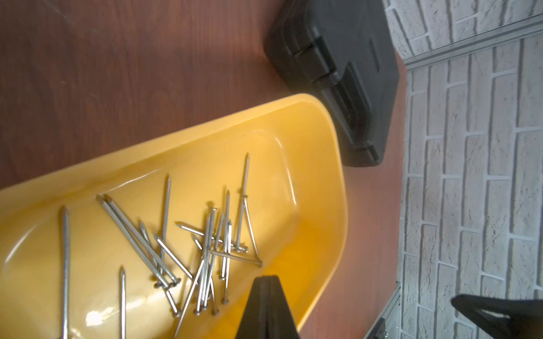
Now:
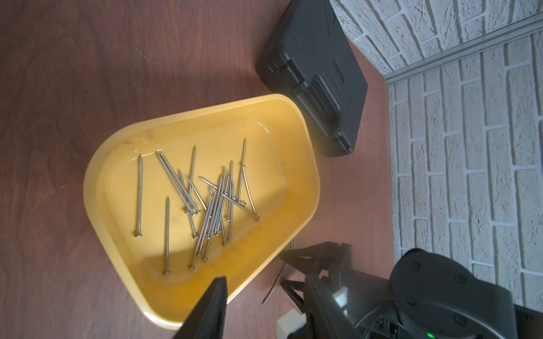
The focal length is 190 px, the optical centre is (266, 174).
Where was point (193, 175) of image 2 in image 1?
[166, 224]
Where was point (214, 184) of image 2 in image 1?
[200, 229]
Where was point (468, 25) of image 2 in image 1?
[516, 3]
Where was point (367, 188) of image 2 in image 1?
[379, 195]
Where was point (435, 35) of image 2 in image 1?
[474, 13]
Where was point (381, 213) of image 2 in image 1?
[389, 219]
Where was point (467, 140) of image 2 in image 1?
[492, 142]
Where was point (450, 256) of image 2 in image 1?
[458, 266]
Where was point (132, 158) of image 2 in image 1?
[47, 214]
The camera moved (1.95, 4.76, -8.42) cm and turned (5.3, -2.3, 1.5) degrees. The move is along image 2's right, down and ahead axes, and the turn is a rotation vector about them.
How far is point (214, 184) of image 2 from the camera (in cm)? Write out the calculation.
Same point in image 1: (200, 229)
Lens distortion: small
Corrected for the turn = (200, 229) rotated by (-5.3, 2.3, -1.5) degrees = (208, 249)
Shift in y = 249 − 184 = 65 px
Pixels from centre = 249 − 174 = 75 px
Depth = (focal length × move down − pixels from centre × move ahead) / shift = (190 × 4.76 − 75 × (-8.42)) / 65 = (904.4 − (-631.5)) / 65 = 1535.9 / 65 = 23.6 cm
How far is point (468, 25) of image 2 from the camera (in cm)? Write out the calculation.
Same point in image 1: (516, 3)
Lens distortion: small, but non-square pixels can throw off triangulation
Depth by eye ≈ 53.1 cm
